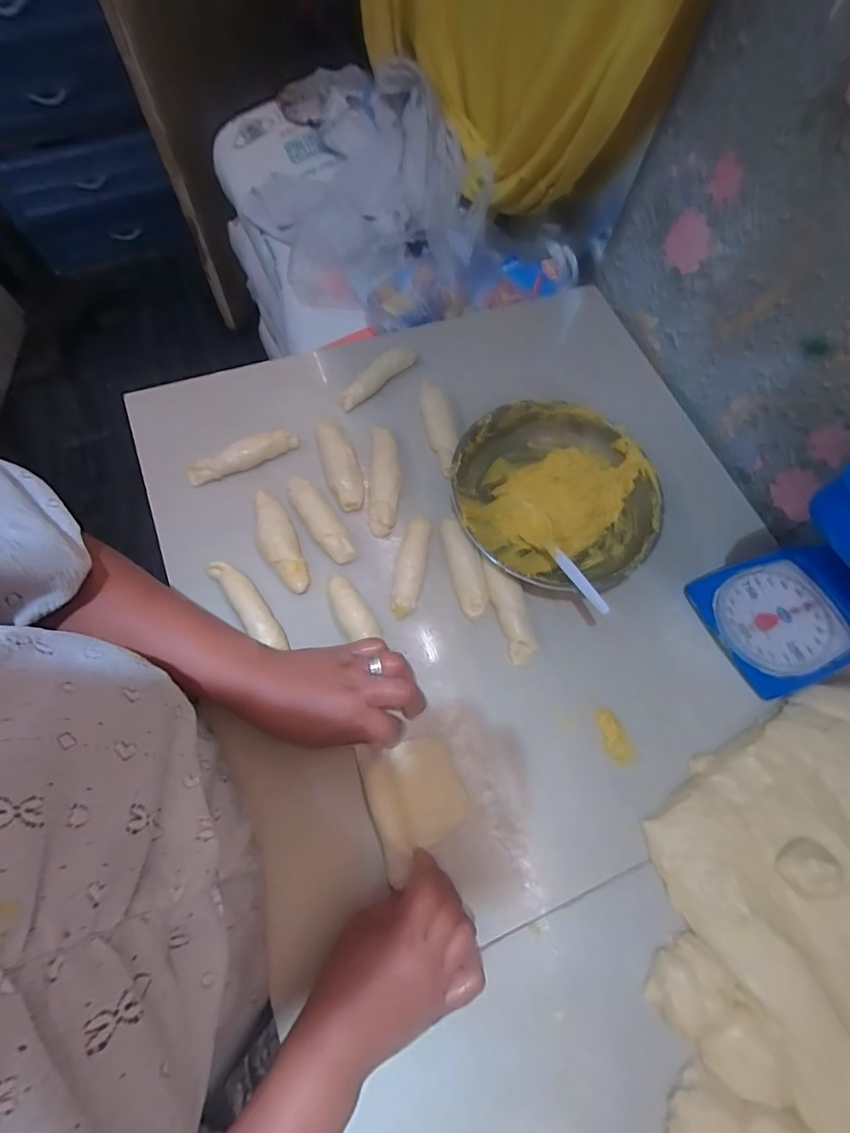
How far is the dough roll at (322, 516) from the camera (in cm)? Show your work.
Opposite edges: (293, 478), (348, 563)
Real size ~ 10.0 cm
Apparent size = sqrt((348 - 293)**2 + (563 - 478)**2) = 101 px
Focal length ~ 500 px
Depth = focal length * real size / apparent size = 500 * 10.0 / 101 = 49.5 cm
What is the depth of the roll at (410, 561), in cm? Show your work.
Opposite edges: (419, 516), (400, 618)
Real size ~ 10.0 cm
Apparent size = sqrt((419 - 400)**2 + (618 - 516)**2) = 104 px
Depth = focal length * real size / apparent size = 500 * 10.0 / 104 = 48.1 cm
